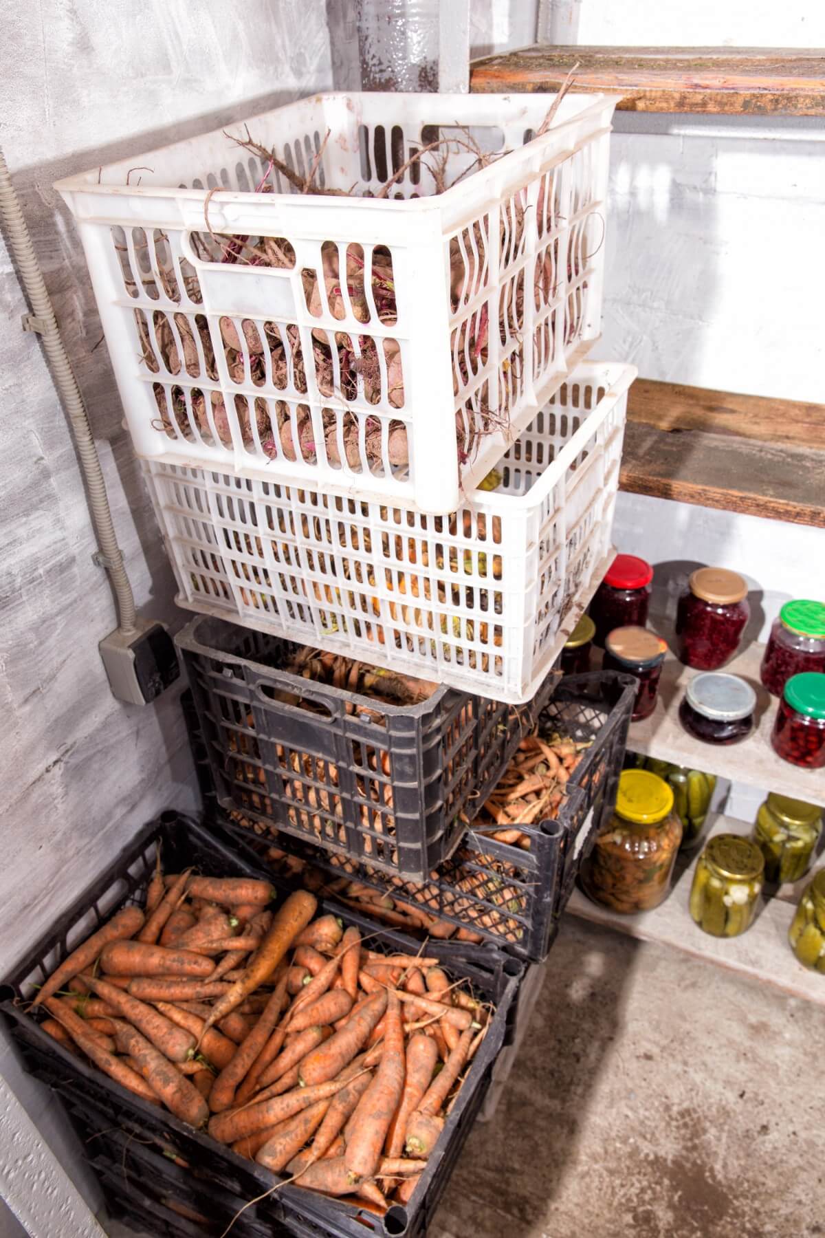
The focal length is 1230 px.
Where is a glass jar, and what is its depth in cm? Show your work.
Location: (634, 847)
Endpoints: (617, 910), (654, 774)
Size in the image = √((654 − 617)² + (910 − 774)²) = 141 px
Actual size ≈ 18.7 cm
Depth = focal length × actual size / size in the image = 1230 × 18.7 / 141 = 163.1 cm
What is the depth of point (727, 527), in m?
1.66
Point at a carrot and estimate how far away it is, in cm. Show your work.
Location: (379, 1100)
Endpoints: (357, 1181), (396, 993)
Size in the image = √((396 − 357)² + (1181 − 993)²) = 192 px
Actual size ≈ 19.8 cm
Depth = focal length × actual size / size in the image = 1230 × 19.8 / 192 = 126.8 cm
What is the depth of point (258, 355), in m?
1.09
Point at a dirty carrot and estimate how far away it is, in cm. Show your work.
Location: (92, 950)
Endpoints: (32, 1002), (139, 909)
Size in the image = √((139 − 32)² + (1002 − 909)²) = 142 px
Actual size ≈ 15.7 cm
Depth = focal length × actual size / size in the image = 1230 × 15.7 / 142 = 136.0 cm
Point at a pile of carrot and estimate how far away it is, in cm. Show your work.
Location: (273, 1032)
Endpoints: (77, 950), (452, 1102)
Size in the image = √((452 − 77)² + (1102 − 950)²) = 405 px
Actual size ≈ 44.2 cm
Depth = focal length × actual size / size in the image = 1230 × 44.2 / 405 = 134.2 cm
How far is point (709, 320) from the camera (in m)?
1.60
